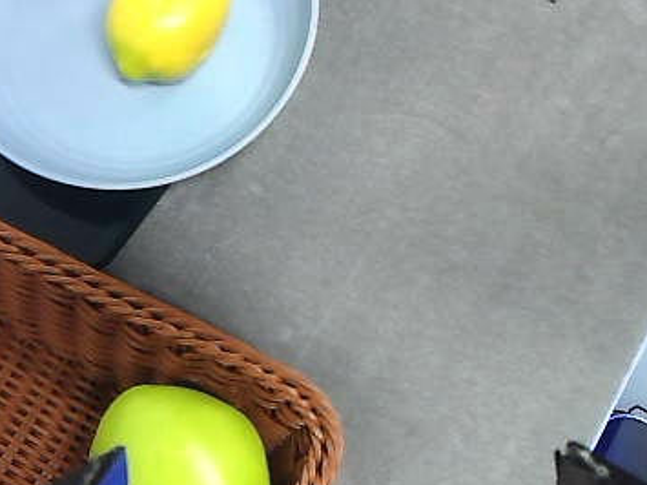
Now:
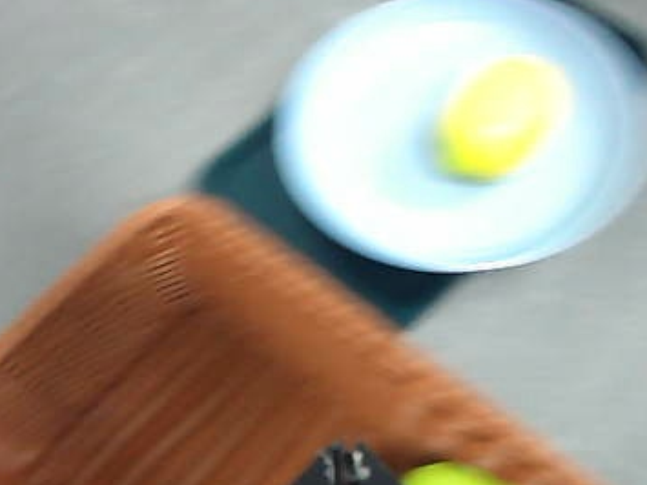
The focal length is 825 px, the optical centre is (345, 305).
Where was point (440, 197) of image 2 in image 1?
[129, 103]
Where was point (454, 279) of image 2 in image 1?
[158, 188]
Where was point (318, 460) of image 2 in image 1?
on the gripper
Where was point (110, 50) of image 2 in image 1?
out of view
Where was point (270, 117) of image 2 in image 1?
out of view
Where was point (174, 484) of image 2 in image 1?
out of view
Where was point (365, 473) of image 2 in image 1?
on the gripper
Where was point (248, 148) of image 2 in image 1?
out of view
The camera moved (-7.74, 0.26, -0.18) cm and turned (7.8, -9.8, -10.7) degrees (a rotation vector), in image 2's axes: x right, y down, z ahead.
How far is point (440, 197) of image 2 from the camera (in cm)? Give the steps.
Match in image 1: (129, 103)
Lens distortion: small
Without the rotation = (129, 103) rotated by (-7.8, 9.8, 10.7) degrees = (306, 200)
Parallax in x = 306 - 440 = -134 px
Pixels from centre = 306 - 345 = -39 px
Depth = (focal length · move right - pixels from centre · move ahead) / parallax = (825 · (-7.74) - (-39) · (-0.18)) / (-134) = (-6385.5 - 7.02) / (-134) = -6392.52 / (-134) = 47.7 cm
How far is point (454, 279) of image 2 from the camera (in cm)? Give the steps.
Match in image 1: (158, 188)
Lens distortion: small
Without the rotation = (158, 188) rotated by (-7.8, 9.8, 10.7) degrees = (317, 283)
Parallax in x = 317 - 454 = -137 px
Pixels from centre = 317 - 345 = -28 px
Depth = (focal length · move right - pixels from centre · move ahead) / parallax = (825 · (-7.74) - (-28) · (-0.18)) / (-137) = (-6385.5 - 5.04) / (-137) = -6390.54 / (-137) = 46.6 cm
